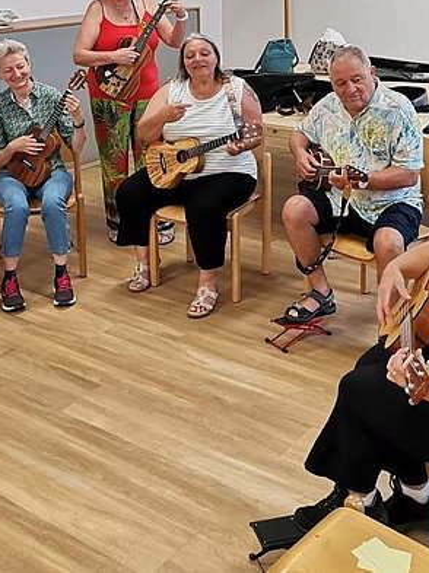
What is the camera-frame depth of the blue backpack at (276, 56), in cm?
474.6
